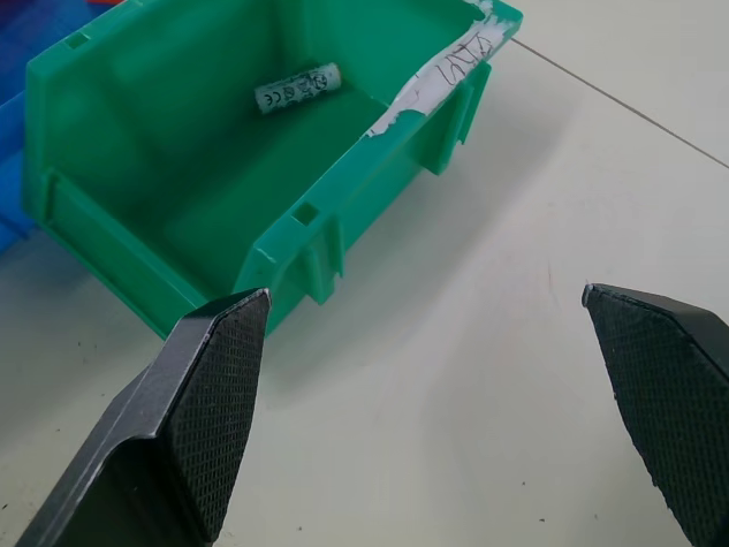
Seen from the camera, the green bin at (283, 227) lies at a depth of 153 millimeters.
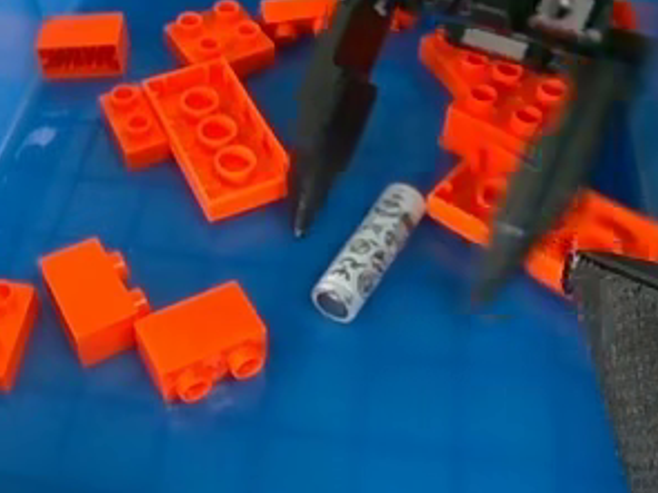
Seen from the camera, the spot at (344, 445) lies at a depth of 217 millimeters.
